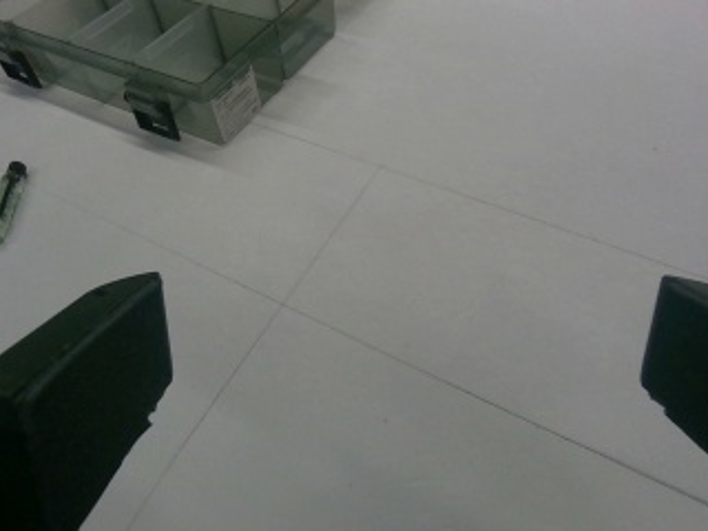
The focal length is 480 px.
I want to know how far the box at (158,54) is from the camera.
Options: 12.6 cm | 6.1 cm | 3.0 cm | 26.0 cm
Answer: 26.0 cm
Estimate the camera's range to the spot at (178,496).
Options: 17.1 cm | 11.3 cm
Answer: 17.1 cm
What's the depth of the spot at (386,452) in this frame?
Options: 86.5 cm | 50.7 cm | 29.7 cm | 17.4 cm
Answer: 17.4 cm
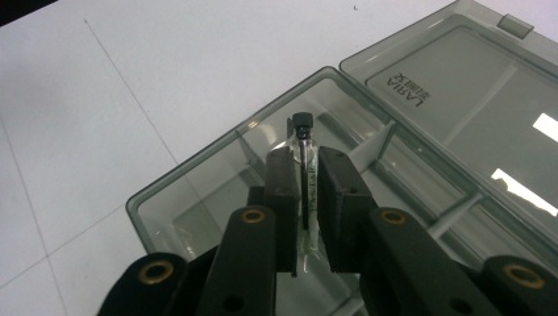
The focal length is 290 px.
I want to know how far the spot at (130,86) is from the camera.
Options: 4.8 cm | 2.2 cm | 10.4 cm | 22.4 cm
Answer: 22.4 cm
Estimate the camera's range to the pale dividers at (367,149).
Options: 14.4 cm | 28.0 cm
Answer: 14.4 cm
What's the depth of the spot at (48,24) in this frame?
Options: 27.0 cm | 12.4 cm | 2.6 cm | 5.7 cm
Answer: 27.0 cm
